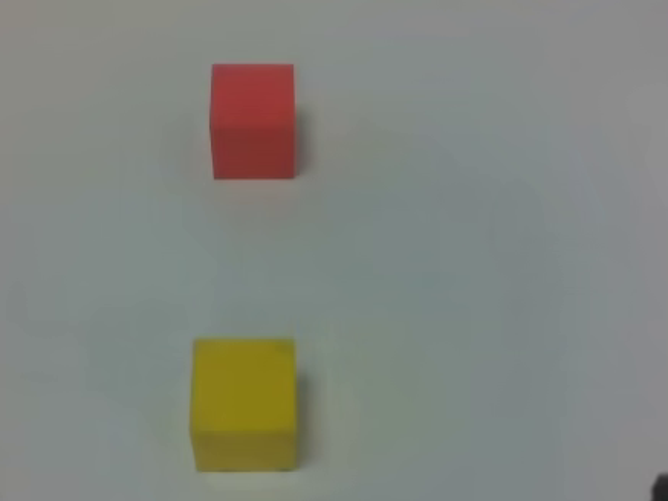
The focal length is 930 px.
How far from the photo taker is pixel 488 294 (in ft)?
1.42

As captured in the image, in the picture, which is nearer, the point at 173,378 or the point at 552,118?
the point at 173,378

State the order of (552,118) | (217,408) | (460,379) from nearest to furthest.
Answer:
(217,408) < (460,379) < (552,118)

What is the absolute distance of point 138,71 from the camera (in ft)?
1.67

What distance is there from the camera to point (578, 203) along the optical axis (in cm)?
46.9

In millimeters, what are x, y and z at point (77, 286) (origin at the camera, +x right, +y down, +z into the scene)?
(-117, 16, 419)

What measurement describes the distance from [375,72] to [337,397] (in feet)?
0.67

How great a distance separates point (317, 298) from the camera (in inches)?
16.69

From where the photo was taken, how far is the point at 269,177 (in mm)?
465

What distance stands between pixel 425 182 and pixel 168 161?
0.426 ft

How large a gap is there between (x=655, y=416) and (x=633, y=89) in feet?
0.66

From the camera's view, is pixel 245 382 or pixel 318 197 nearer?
pixel 245 382

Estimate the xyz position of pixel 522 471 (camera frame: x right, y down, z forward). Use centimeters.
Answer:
(7.5, 8.9, 37.8)

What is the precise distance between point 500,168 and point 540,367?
11.7 centimetres

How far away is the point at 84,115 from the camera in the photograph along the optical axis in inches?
19.16

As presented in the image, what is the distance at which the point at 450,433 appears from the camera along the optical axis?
386 mm

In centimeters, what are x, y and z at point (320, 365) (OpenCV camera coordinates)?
(-0.6, 5.0, 40.2)

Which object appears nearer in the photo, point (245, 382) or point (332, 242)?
point (245, 382)

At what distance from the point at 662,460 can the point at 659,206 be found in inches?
5.45

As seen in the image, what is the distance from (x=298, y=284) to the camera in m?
0.43

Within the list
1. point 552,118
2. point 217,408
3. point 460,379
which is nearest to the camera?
point 217,408

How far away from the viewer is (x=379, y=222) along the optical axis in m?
0.45

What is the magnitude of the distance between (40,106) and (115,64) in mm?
49
